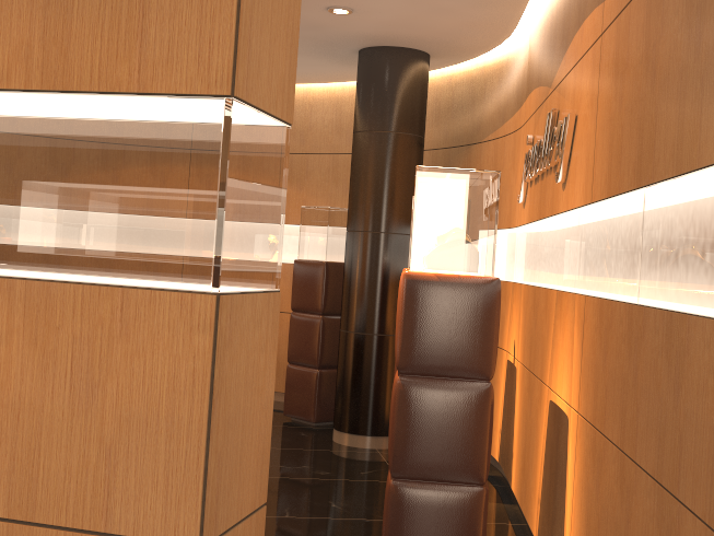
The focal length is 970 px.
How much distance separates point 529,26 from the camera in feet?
23.1

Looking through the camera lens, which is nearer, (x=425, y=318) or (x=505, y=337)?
(x=425, y=318)

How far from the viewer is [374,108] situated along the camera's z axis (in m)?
7.98

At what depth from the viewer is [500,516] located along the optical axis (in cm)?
608

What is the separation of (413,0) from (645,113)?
347 centimetres

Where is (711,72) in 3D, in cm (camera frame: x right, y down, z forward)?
(96, -53, 262)

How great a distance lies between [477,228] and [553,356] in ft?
2.95

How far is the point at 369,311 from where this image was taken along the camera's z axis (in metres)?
7.97

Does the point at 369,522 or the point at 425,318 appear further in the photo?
the point at 369,522

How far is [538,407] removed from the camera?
214 inches

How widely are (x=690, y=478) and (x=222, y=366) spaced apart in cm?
135

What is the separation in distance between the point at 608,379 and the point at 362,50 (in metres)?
5.05

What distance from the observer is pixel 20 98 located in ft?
6.85

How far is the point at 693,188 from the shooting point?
2740 millimetres

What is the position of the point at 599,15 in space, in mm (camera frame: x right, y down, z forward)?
(1088, -1130, 4314)

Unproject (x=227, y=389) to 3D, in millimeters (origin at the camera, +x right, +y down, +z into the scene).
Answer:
(-272, 257, 2052)

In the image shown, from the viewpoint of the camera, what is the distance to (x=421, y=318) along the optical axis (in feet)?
14.9

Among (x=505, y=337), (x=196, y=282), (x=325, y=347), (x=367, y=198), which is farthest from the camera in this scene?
(x=325, y=347)

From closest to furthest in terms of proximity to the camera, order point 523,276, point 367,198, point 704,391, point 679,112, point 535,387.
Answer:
point 704,391 → point 679,112 → point 535,387 → point 523,276 → point 367,198

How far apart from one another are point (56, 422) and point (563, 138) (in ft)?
11.4

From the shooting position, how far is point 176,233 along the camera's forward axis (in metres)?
2.00

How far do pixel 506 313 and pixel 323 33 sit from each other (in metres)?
2.63

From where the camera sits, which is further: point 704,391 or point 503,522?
point 503,522
